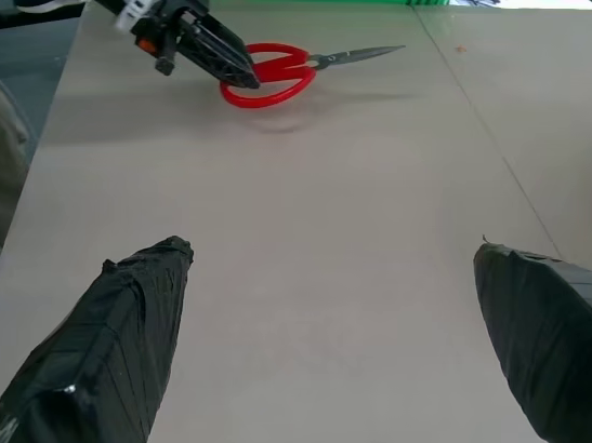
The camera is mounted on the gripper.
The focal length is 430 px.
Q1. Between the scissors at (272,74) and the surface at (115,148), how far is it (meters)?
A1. They're about 0.154 meters apart.

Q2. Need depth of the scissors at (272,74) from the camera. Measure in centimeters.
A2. 39.0 centimeters from the camera.

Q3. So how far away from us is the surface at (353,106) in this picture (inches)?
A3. 15.4 inches, roughly.

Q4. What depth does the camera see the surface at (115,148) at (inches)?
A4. The depth is 13.1 inches.

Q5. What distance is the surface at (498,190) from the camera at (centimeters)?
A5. Maybe 34.0 centimeters.

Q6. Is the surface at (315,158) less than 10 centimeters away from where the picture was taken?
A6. No

